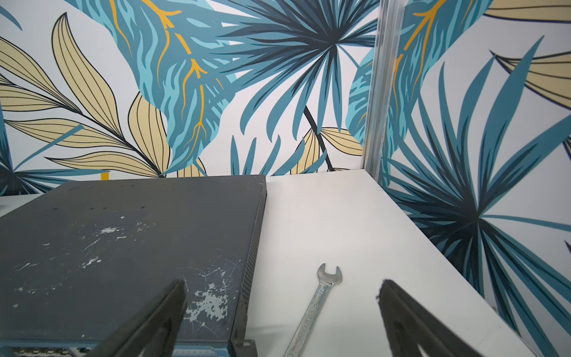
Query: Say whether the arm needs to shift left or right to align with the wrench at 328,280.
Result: Right
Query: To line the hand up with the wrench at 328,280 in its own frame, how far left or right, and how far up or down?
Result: Right 5.7 centimeters and down 13.2 centimeters
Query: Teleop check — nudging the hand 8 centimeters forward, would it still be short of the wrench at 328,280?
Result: Yes
